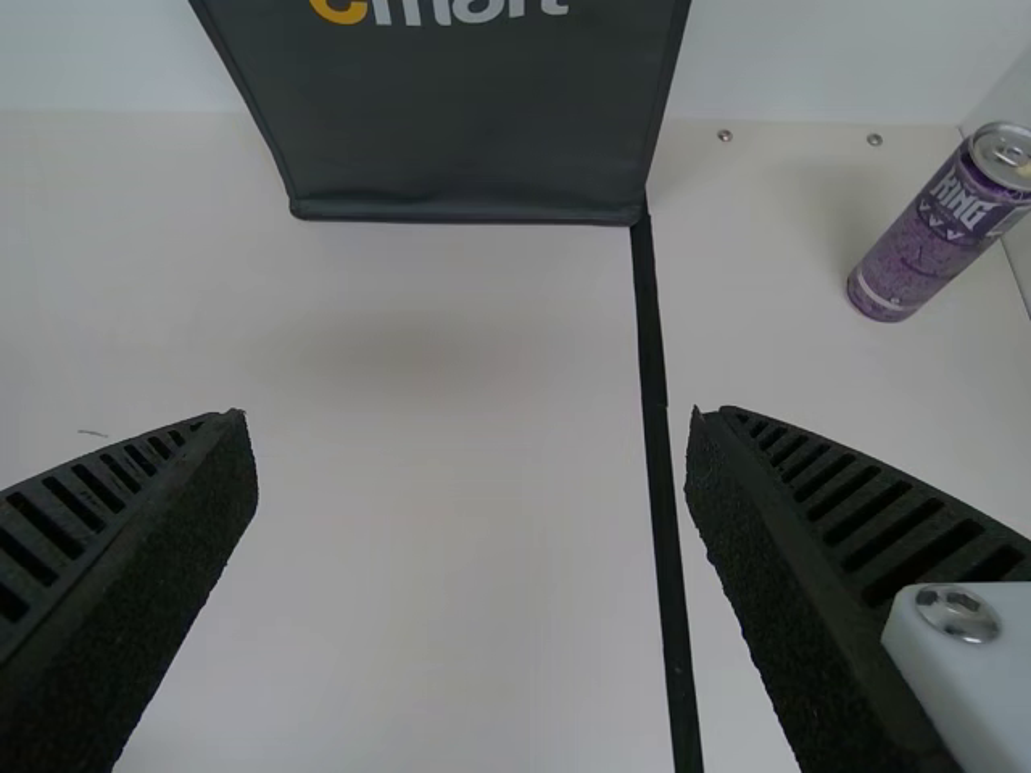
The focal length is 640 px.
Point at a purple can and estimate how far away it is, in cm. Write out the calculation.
Pixel: (938, 224)
Edges: (916, 196), (981, 251)
Apparent span = sqrt((981 - 916)**2 + (251 - 196)**2) = 85 px
Real span ~ 5.5 cm
Depth = focal length * real span / apparent span = 640 * 5.5 / 85 = 41.4 cm
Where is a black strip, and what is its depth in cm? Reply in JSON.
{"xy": [651, 353], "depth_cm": 48.7}
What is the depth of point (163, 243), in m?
0.525
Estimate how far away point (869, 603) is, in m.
0.072
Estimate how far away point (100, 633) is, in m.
0.070
